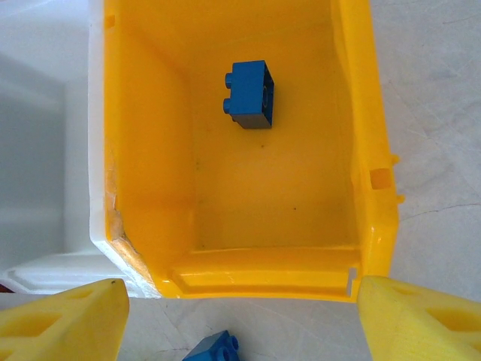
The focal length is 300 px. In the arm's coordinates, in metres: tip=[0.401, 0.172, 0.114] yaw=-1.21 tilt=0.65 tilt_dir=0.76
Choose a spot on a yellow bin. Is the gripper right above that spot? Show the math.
Yellow bin: pixel (226, 210)
Where the gripper would land: (274, 266)
Gap right in the image ≈ -0.039 m
Gap up in the image ≈ 0.030 m
Image right, in the arm's axes = (cos(yaw), sin(yaw)) = (cos(-1.21), sin(-1.21)) = (0.353, -0.936)
Image up, in the arm's axes = (-sin(yaw), cos(yaw)) = (0.936, 0.353)
Move = gap right × image right + gap up × image up = -0.039 × (0.353, -0.936) + 0.030 × (0.936, 0.353) = (0.014, 0.047) m
Goal = tip + move = (0.401, 0.172) + (0.014, 0.047) = (0.415, 0.219) m
Length of the move = √(0.014² + 0.047²) = 0.049 m
Lined up (within 0.02 m)? 0.049 ≥ 0.02, so no
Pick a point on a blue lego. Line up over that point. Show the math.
Blue lego: pixel (249, 82)
Where the gripper would land: (274, 266)
Gap right in the image ≈ -0.012 m
Gap up in the image ≈ 0.101 m
Image right, in the arm's axes = (cos(yaw), sin(yaw)) = (cos(-1.21), sin(-1.21)) = (0.353, -0.936)
Image up, in the arm's axes = (-sin(yaw), cos(yaw)) = (0.936, 0.353)
Move = gap right × image right + gap up × image up = -0.012 × (0.353, -0.936) + 0.101 × (0.936, 0.353) = (0.090, 0.047) m
Goal = tip + move = (0.401, 0.172) + (0.090, 0.047) = (0.491, 0.219) m
Length of the move = √(0.090² + 0.047²) = 0.102 m
Already lined up (within 0.02 m)? 0.102 ≥ 0.02, so no
